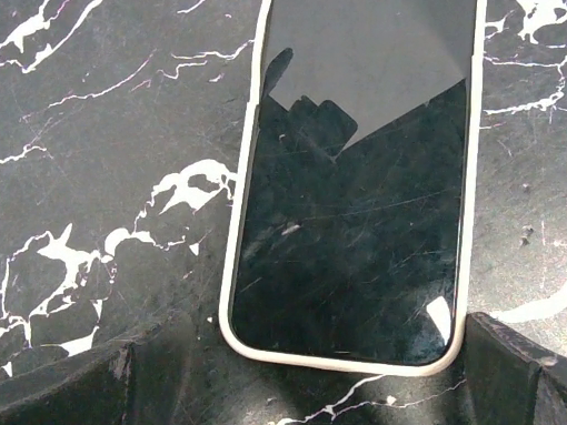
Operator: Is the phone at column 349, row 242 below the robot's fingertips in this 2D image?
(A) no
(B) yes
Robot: (A) no
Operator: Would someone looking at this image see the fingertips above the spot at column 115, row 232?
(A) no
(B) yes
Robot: (A) no
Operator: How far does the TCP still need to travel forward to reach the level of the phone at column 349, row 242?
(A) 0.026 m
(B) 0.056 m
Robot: (A) 0.026 m
